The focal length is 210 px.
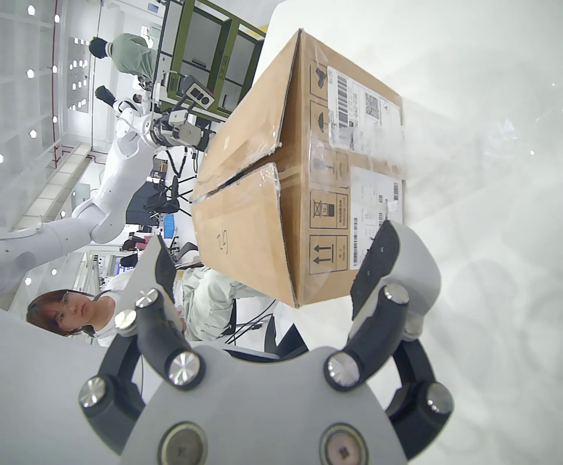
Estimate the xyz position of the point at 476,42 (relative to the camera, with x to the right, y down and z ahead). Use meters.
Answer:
(0.211, -0.185, 0.183)

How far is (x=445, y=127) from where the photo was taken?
0.211 metres

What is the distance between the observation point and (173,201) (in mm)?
3030

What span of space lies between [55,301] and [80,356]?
2.127 ft

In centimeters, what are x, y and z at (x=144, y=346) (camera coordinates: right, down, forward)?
(-3.9, 3.8, 6.3)

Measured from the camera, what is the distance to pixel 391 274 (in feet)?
0.257

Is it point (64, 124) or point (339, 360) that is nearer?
point (339, 360)

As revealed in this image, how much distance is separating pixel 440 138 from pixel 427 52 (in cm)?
11.1

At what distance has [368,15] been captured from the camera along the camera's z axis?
11.63 inches

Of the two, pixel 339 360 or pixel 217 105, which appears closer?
pixel 339 360

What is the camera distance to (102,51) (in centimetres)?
209.0

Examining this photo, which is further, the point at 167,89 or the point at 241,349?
the point at 167,89

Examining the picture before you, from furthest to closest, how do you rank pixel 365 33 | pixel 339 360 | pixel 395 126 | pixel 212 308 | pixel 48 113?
pixel 48 113, pixel 212 308, pixel 365 33, pixel 395 126, pixel 339 360

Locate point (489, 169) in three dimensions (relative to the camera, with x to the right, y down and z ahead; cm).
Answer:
(20.5, -5.0, 17.8)

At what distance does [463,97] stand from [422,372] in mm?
267

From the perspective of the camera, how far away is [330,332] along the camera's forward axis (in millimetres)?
337

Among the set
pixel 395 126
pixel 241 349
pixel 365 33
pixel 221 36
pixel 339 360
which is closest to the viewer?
pixel 339 360

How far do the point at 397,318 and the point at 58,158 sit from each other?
7.239 meters

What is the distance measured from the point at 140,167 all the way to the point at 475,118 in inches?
23.57

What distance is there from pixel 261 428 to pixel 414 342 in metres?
0.061

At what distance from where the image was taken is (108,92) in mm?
2452

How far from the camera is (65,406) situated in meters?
0.249

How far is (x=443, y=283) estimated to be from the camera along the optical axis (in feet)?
0.683
